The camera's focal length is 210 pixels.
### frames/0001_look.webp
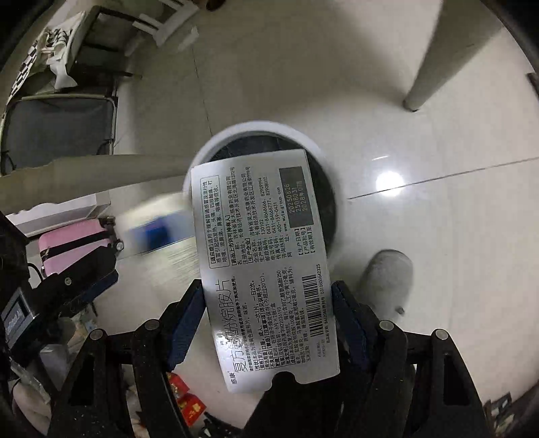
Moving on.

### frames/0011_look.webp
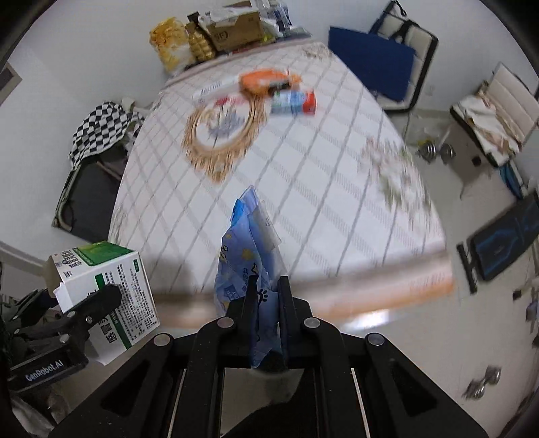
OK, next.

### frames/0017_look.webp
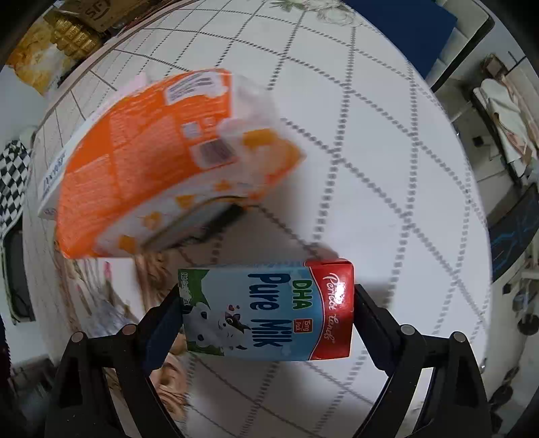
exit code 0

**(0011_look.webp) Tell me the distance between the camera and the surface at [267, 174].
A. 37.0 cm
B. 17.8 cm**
A

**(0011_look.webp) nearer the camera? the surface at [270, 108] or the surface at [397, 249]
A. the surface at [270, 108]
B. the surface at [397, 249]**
B

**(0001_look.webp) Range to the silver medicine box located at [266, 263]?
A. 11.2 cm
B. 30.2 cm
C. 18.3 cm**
A

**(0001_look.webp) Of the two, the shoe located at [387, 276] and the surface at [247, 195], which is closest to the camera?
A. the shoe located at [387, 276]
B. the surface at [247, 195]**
B

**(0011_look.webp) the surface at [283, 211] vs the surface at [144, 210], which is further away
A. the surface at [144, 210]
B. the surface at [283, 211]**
A

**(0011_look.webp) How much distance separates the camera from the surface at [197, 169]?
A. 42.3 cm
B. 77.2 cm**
A

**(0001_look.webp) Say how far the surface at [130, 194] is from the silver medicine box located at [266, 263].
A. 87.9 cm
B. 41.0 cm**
A

